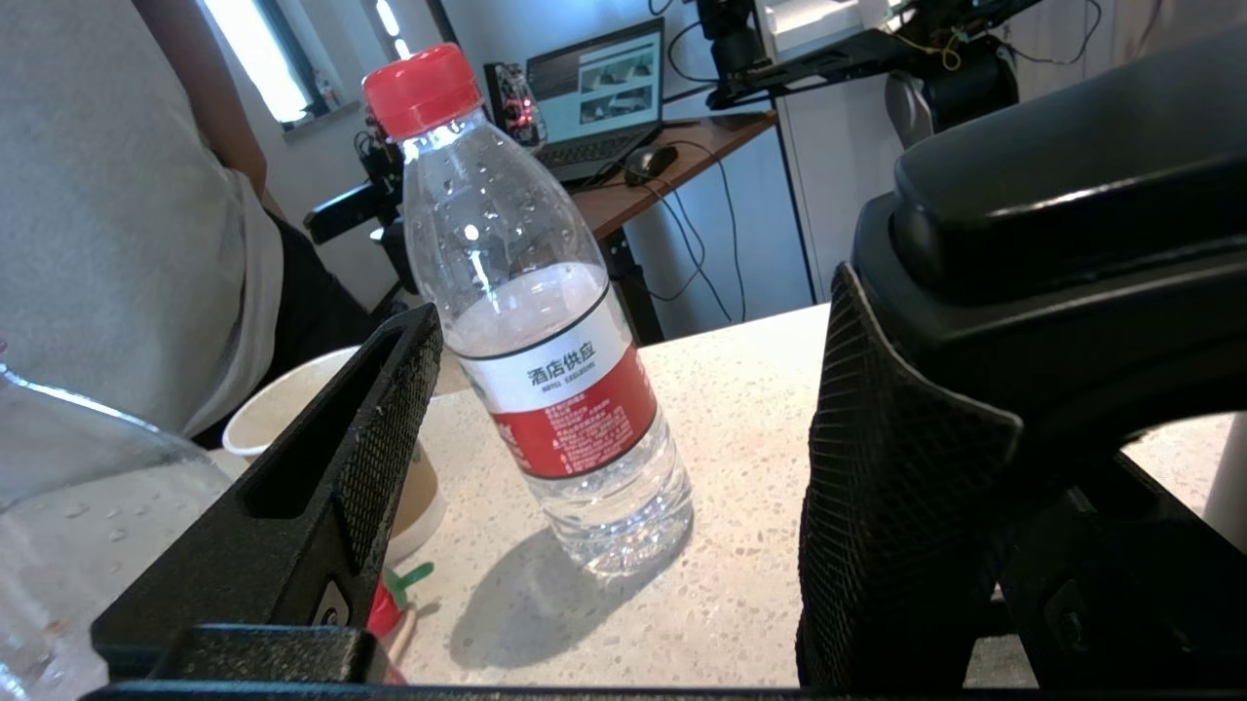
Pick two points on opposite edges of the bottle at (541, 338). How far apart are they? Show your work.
Physical size ≈ 20.9 cm
Edge pixels: (410, 57), (648, 566)
Apparent size = √((648 - 410)² + (566 - 57)²) = 562 px
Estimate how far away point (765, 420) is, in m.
0.326
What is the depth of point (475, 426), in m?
0.412
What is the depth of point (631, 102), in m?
1.171
